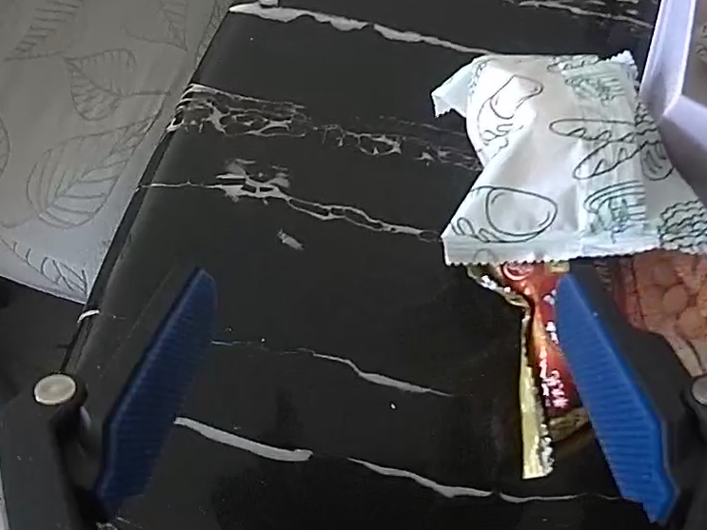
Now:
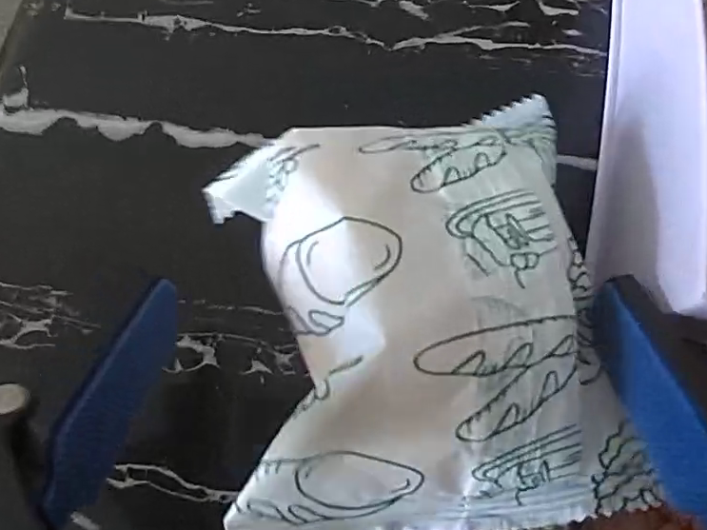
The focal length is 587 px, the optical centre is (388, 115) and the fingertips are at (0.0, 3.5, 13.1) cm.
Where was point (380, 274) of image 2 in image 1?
[532, 94]
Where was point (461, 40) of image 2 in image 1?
[560, 6]
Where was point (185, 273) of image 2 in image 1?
[384, 103]
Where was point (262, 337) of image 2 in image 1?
[430, 141]
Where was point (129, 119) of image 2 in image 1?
[352, 20]
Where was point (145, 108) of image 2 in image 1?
[362, 16]
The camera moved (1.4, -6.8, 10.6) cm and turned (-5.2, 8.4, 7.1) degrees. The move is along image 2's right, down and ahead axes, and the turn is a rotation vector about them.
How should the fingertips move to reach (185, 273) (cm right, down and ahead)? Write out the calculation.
Same point in image 1: (384, 103)
Lens distortion: significant, but it mostly cancels in the depth
Corrected for the turn = (384, 103) rotated by (5.2, -8.4, -7.1) degrees = (292, 55)
Disparity in y = 55 − 273 = -218 px
Pixels from centre = 55 − 115 = -60 px
Depth = (focal length × move down − pixels from centre × move ahead) / disparity = (587 × (-6.8) − (-60) × 10.6) / (-218) = (-3991.6 − (-636)) / (-218) = -3355.6 / (-218) = 15.4 cm
Right of the camera ≈ -5.7 cm
Down from the camera ≈ 4.5 cm
From the fingertips = (right, down, depth) − fingertips = (-5.7, 4.5, 15.4) − (0.0, 3.5, 13.1) = (-5.7, 1.0, 2.3) cm
Between the fingers? no
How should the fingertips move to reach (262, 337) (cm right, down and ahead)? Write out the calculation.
Same point in image 1: (430, 141)
Lens distortion: significant, but it mostly cancels in the depth
Corrected for the turn = (430, 141) rotated by (5.2, -8.4, -7.1) degrees = (344, 88)
Disparity in y = 88 − 337 = -249 px
Pixels from centre = 88 − 115 = -27 px
Depth = (focal length × move down − pixels from centre × move ahead) / disparity = (587 × (-6.8) − (-27) × 10.6) / (-249) = (-3991.6 − (-286.2)) / (-249) = -3705.4 / (-249) = 14.9 cm
Right of the camera ≈ -3.4 cm
Down from the camera ≈ 6.0 cm
From the fingertips = (right, down, depth) − fingertips = (-3.4, 6.0, 14.9) − (0.0, 3.5, 13.1) = (-3.4, 2.5, 1.8) cm
Between the fingers? no
